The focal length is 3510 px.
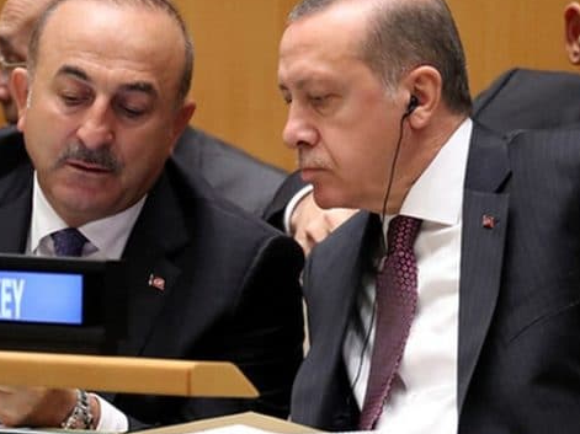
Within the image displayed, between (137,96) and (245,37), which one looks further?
(245,37)

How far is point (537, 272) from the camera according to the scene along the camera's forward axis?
494cm

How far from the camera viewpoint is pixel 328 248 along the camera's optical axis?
5.65 meters

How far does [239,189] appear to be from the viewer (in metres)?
8.14

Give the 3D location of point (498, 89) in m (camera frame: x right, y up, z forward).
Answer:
(0.47, 0.29, 7.84)

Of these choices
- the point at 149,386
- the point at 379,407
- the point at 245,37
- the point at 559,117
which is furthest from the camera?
the point at 245,37

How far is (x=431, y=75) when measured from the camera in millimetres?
5276

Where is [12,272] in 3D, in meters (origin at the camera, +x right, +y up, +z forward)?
(-0.26, -0.05, 3.33)

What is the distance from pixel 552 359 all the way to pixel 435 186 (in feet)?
1.58

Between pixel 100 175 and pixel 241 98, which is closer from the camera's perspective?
pixel 100 175

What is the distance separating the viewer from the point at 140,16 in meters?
5.95

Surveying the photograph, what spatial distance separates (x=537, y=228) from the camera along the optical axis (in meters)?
4.98

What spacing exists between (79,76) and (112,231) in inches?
13.1

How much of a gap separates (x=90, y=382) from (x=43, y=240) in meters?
2.80

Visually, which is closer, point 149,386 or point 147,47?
point 149,386

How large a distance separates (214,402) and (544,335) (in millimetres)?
991

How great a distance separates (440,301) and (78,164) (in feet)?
3.01

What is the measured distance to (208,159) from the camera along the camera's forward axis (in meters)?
8.28

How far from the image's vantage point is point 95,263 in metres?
3.30

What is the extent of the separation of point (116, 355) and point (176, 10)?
9.15ft

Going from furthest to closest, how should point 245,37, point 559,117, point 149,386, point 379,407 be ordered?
point 245,37 → point 559,117 → point 379,407 → point 149,386

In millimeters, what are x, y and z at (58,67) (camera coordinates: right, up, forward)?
(-388, 252, 5882)

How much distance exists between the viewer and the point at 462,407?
4908 millimetres
